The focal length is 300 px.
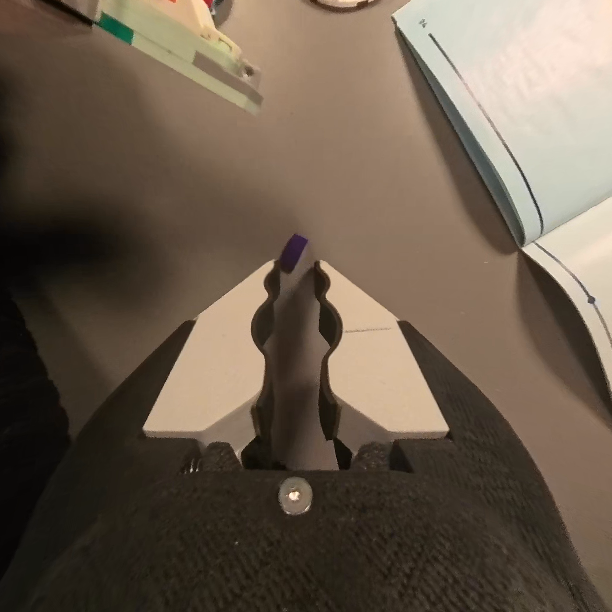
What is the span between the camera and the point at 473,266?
0.15 m

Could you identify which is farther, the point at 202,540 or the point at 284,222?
the point at 284,222

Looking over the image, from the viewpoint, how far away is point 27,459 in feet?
0.47

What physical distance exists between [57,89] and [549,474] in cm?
33.2

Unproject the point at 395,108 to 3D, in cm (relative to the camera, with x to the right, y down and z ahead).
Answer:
(4.3, -9.7, 14.0)

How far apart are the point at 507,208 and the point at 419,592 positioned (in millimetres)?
158

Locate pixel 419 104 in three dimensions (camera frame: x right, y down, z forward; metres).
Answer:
(0.055, -0.098, 0.139)

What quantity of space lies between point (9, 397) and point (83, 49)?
0.18m

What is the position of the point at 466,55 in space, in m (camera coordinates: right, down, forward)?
(0.072, -0.114, 0.129)

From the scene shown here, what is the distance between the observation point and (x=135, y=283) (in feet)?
0.52

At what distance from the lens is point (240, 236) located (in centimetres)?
15.4

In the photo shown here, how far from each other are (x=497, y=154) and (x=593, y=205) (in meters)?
0.06

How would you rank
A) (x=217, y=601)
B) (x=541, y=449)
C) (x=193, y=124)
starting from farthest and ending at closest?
(x=541, y=449), (x=193, y=124), (x=217, y=601)

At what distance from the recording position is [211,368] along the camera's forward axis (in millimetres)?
80

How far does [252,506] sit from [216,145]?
0.15 m

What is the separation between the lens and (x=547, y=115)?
13.0cm

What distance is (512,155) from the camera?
13.2cm

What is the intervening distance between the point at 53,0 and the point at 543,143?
18.3cm

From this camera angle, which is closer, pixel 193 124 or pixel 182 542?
pixel 182 542

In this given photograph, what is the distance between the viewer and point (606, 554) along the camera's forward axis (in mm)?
182

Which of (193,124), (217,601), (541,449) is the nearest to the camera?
(217,601)

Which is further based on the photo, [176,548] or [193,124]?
[193,124]

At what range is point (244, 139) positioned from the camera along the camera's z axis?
5.68 inches
